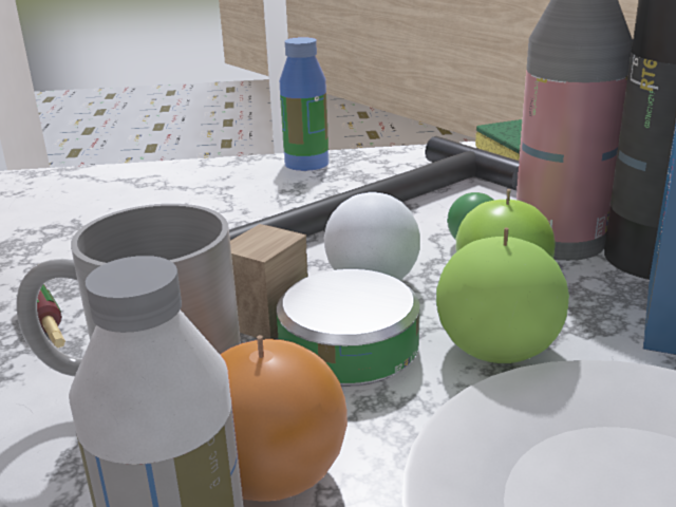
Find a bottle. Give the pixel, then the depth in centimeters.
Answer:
(151, 396), 25.2 centimeters

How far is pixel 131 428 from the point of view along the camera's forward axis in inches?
9.89

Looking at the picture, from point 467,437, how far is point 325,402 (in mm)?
83

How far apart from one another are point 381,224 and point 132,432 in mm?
273

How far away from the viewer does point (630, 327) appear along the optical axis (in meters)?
0.478

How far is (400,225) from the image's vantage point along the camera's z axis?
1.640 feet

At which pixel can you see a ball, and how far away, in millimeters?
[373, 236], 493 millimeters

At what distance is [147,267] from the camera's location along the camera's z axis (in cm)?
26.2

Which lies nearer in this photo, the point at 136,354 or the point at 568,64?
the point at 136,354

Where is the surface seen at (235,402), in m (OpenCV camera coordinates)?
(-0.043, 0.063, 0.323)

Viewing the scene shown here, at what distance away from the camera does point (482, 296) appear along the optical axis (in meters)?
0.413

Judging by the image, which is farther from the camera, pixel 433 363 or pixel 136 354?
pixel 433 363

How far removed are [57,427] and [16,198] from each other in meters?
0.368

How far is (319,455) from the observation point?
1.081ft

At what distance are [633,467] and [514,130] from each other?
0.474 m

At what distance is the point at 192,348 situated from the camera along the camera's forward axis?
0.867ft

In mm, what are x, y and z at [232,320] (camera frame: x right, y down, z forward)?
(-54, 35, 396)

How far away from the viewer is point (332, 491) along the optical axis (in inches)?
14.13
